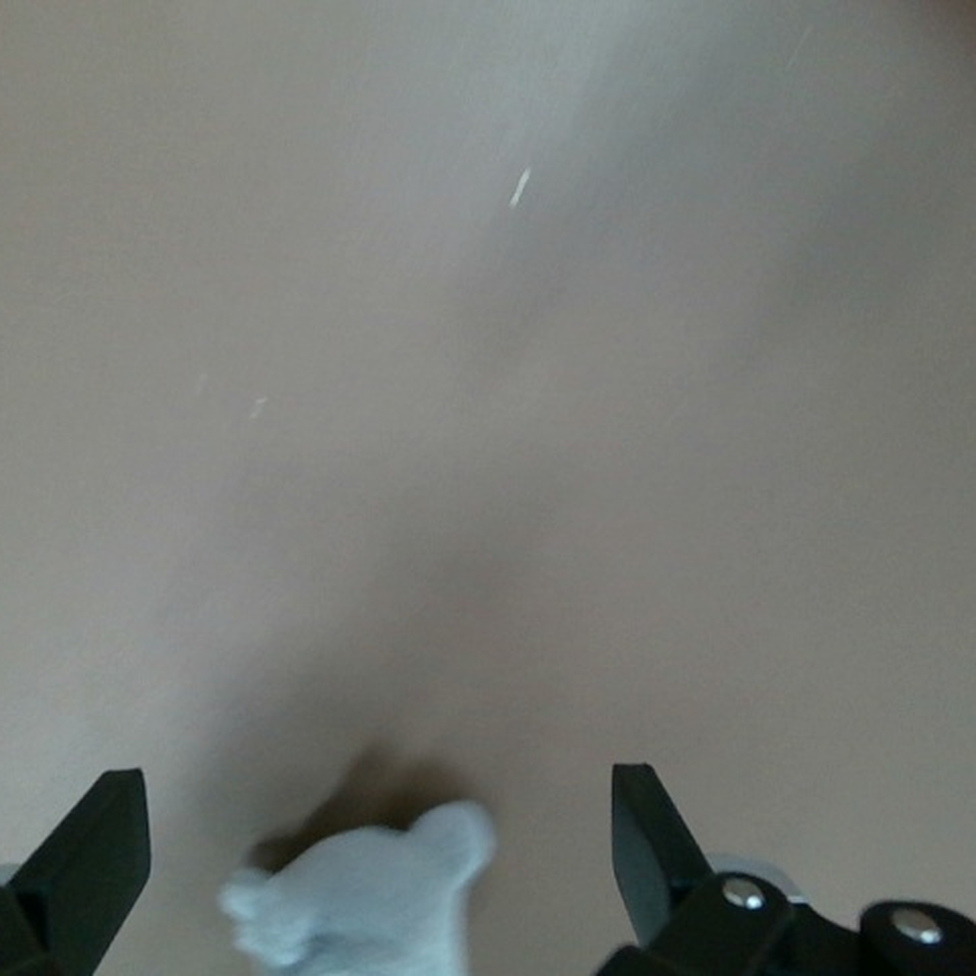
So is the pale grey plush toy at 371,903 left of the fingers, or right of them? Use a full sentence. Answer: To bring the tool in line with the pale grey plush toy at 371,903, nudge it left.
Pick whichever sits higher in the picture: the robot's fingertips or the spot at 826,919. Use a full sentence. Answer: In the picture, the robot's fingertips appear higher than the spot at 826,919.
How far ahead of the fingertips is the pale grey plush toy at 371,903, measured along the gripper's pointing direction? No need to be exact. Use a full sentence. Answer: For the fingertips to be even with the pale grey plush toy at 371,903, the arm must advance 0.14 metres.
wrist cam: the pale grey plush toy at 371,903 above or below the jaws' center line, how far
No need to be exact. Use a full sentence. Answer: In end-effector coordinates, the vertical delta from the gripper's pointing axis to the pale grey plush toy at 371,903 is 0.12 metres down.
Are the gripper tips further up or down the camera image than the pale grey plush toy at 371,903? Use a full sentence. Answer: The gripper tips are further up in the camera image.
